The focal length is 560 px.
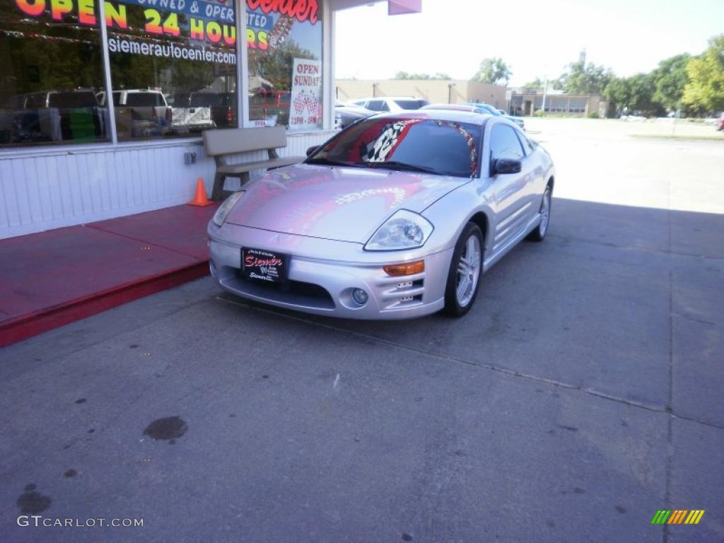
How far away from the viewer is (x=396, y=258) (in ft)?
12.0

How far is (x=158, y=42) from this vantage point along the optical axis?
7.04m

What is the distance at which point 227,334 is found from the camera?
4.04 meters

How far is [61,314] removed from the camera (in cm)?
407

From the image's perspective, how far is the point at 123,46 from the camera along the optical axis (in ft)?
21.5

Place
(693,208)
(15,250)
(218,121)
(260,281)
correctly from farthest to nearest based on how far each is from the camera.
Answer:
(693,208), (218,121), (15,250), (260,281)

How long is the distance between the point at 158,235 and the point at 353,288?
3209 mm

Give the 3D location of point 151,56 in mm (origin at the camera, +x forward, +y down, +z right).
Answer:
(6969, -2675, -2622)

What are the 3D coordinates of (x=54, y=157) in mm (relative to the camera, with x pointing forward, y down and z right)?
(5883, -1202, -3240)

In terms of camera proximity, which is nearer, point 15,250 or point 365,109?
point 15,250

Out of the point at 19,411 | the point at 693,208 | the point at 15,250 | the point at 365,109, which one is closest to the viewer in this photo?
the point at 19,411

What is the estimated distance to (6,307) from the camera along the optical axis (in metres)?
3.97

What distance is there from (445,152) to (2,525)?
3.95 m

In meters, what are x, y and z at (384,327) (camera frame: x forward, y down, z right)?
(4.30, 0.43, 0.17)

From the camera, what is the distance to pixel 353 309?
3746mm

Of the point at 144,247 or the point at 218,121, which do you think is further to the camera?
the point at 218,121

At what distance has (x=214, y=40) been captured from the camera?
25.6 feet

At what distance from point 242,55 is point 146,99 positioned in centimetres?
187

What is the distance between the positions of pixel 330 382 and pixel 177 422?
92 centimetres

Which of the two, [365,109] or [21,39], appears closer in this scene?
[21,39]

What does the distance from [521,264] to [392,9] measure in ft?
18.0

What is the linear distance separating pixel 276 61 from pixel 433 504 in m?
8.15

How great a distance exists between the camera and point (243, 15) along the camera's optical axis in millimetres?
8133
